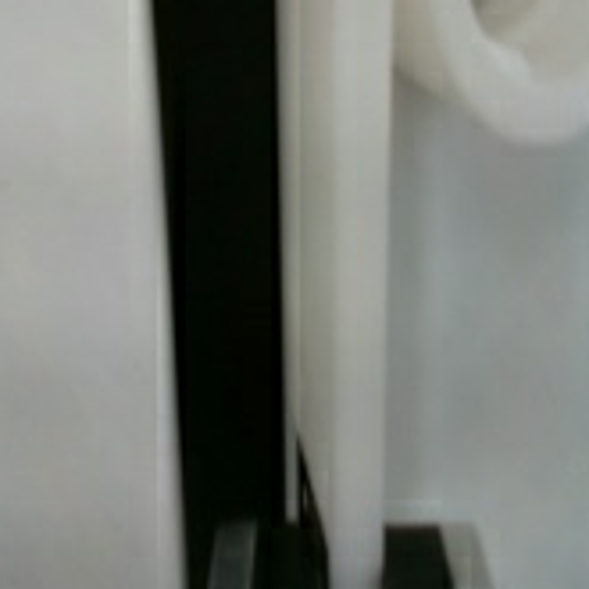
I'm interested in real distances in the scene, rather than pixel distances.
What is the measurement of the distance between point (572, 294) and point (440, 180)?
1.39 inches

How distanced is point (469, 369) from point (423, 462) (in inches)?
0.60

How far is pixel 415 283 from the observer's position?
0.115 metres

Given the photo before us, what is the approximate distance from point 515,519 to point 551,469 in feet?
0.034

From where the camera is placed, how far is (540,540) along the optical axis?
133mm

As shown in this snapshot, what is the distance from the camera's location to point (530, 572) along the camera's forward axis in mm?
135

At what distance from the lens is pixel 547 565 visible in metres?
0.135

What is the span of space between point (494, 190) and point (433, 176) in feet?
0.044

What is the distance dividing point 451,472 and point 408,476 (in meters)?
0.010

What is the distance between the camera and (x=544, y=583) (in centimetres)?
13.6

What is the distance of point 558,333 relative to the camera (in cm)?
12.3

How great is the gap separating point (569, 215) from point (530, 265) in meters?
0.010

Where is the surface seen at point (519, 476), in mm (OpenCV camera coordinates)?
(51, 23, 129)

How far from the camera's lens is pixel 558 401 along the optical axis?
12.7 centimetres

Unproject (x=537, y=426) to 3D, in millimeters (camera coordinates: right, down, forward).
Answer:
(55, 17, 127)

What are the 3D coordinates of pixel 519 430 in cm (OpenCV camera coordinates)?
(5.0, 1.7, 12.6)

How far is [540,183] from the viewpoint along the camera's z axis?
0.116 metres

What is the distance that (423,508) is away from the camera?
12.6 cm
